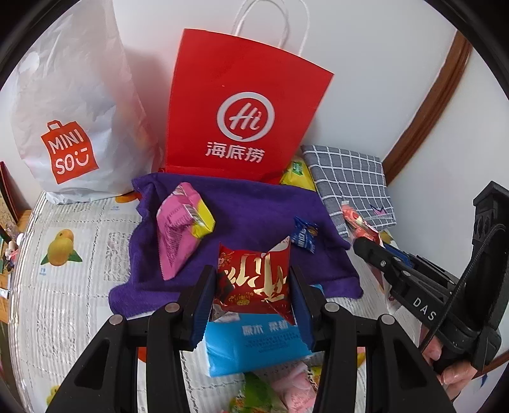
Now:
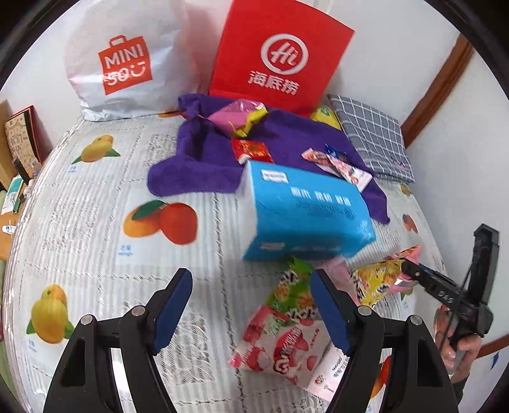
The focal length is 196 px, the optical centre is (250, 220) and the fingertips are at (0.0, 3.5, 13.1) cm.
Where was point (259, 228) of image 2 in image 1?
[211, 373]
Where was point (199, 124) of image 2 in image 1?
[152, 226]
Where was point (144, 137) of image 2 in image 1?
[101, 236]
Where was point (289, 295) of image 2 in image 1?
[244, 407]
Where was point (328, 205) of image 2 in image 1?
[282, 334]
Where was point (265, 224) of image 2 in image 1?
[217, 367]
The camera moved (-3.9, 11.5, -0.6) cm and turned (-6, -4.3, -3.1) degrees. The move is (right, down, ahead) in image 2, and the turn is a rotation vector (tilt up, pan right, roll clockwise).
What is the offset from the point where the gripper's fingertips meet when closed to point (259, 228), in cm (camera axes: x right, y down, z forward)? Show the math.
Same point in image 1: (211, 373)
Lens distortion: too large to triangulate
Estimated depth: about 15.8 cm
Right of the camera = (x - centre x) * depth / focal length = (259 - 250) * 15.8 / 196 = 0.7 cm
Down from the camera = (y - centre y) * depth / focal length = (228 - 220) * 15.8 / 196 = 0.6 cm
From the fingertips = (right, down, depth) - fingertips = (0.7, 0.6, 15.8) - (0.0, 3.5, 13.1) = (0.7, -2.9, 2.7) cm
Between the fingers? no
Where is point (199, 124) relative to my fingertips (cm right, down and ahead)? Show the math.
Same point in image 1: (152, 226)
Lens distortion: too large to triangulate
Estimated depth: about 25.5 cm
Right of the camera: about -7.4 cm
Down from the camera: about -14.2 cm
From the fingertips = (right, down, depth) - fingertips = (-7.4, -14.2, 25.5) - (0.0, 3.5, 13.1) = (-7.4, -17.7, 12.4) cm
Between the fingers? no
